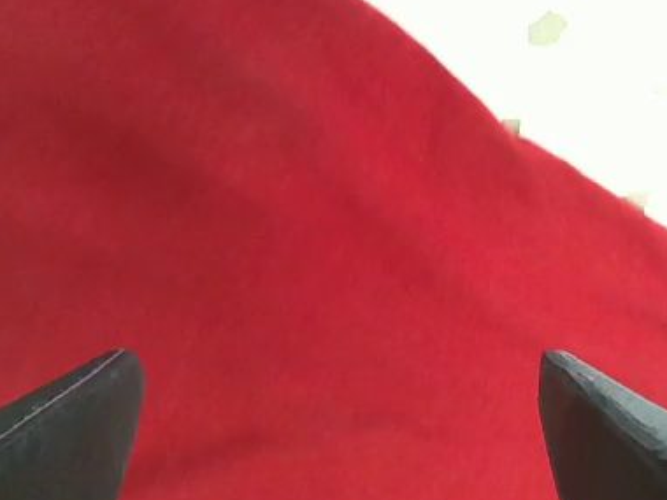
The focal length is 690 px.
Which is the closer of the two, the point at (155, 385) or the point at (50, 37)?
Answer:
The point at (50, 37)
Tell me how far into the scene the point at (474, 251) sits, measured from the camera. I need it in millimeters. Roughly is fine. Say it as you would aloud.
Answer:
Two hundred sixty-nine millimetres
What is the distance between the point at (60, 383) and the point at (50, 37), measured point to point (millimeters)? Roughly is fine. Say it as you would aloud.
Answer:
One hundred thirteen millimetres
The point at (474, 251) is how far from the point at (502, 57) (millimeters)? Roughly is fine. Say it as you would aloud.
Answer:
Seventy-five millimetres
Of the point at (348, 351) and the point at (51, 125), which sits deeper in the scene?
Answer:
The point at (348, 351)
